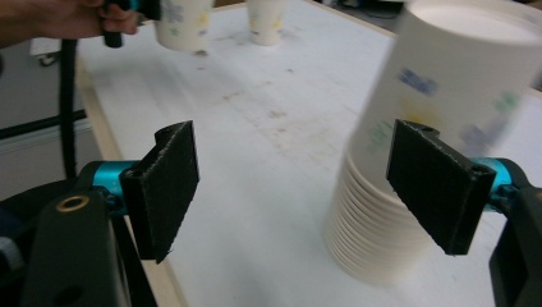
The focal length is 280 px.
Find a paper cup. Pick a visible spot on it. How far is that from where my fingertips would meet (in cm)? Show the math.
Where the fingertips would meet: at (292, 174), depth: about 11.2 cm
Paper cup: at (182, 27), depth: about 30.3 cm
Ahead = object depth - fingertip depth = 30.3 - 11.2 = 19.1 cm
Right of the fingertips: about -10.6 cm
Down from the fingertips: about -14.7 cm
Straight-line distance = sqrt(ahead^2 + right^2 + down^2) = sqrt(19.1^2 + (-10.6)^2 + (-14.7)^2) = 26.3 cm
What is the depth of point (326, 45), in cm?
49.2
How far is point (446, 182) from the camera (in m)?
0.077
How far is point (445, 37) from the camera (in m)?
0.095
